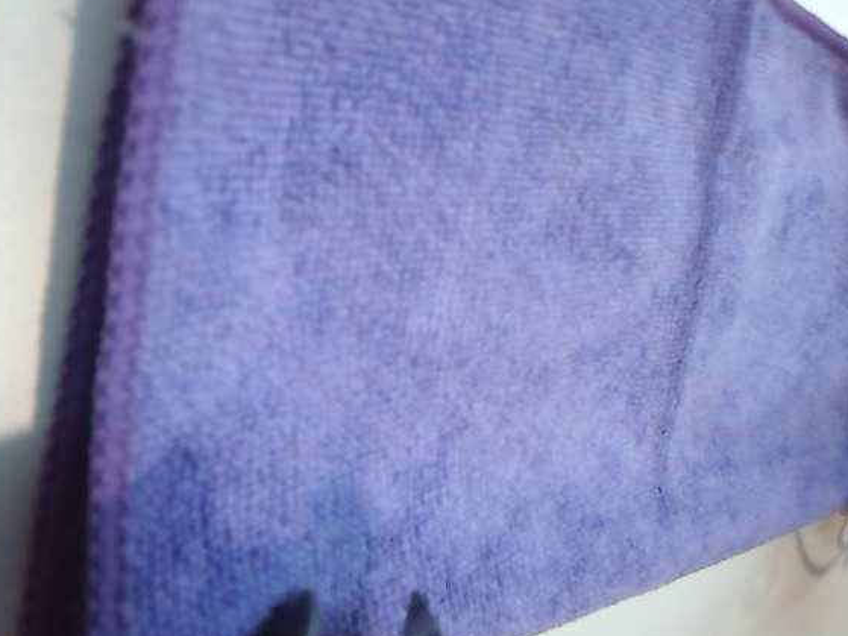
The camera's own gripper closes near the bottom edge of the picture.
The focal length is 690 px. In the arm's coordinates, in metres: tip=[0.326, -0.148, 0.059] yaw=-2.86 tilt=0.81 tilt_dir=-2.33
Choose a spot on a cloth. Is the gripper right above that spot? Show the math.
Cloth: at (486, 286)
Spot straight below the gripper: (281, 562)
Offset right in the picture ~ 0.045 m
Offset up in the picture ~ 0.044 m
Picture right, in the arm's axes = (cos(yaw), sin(yaw)) = (cos(-2.86), sin(-2.86)) = (-0.961, -0.278)
Picture up, in the arm's axes = (-sin(yaw), cos(yaw)) = (0.278, -0.961)
Move = offset right * picture right + offset up * picture up = 0.045 * (-0.961, -0.278) + 0.044 * (0.278, -0.961) = (-0.031, -0.055) m
New position = tip + move = (0.326, -0.148) + (-0.031, -0.055) = (0.295, -0.203) m
Distance to move = sqrt((-0.031)**2 + (-0.055)**2) = 0.063 m
Lined up (within 0.02 m)? 0.063 >= 0.02, so no
